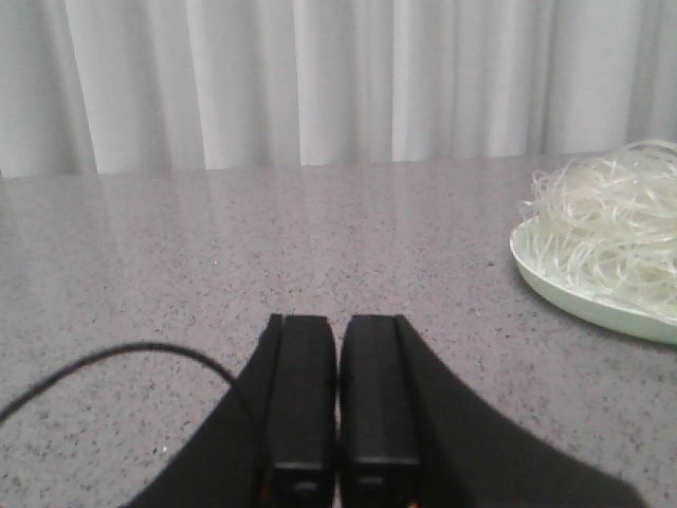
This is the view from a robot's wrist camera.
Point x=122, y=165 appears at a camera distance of 0.736 metres.
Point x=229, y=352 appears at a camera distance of 0.294 metres.
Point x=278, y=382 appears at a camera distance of 0.090 metres.
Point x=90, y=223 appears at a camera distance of 0.526 metres.
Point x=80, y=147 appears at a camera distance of 0.751 metres.
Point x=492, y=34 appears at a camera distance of 0.661 metres.
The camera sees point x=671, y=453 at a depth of 0.210 metres.
